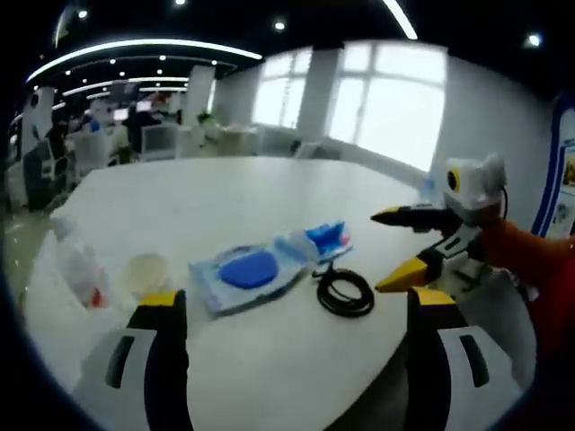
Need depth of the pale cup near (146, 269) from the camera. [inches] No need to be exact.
7 inches
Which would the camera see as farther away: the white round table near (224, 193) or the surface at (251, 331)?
the white round table near (224, 193)
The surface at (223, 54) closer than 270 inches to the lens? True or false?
true
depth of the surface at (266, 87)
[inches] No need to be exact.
144 inches
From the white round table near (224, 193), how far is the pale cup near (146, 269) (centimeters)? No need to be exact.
46 centimeters
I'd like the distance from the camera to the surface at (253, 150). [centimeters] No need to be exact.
273 centimeters
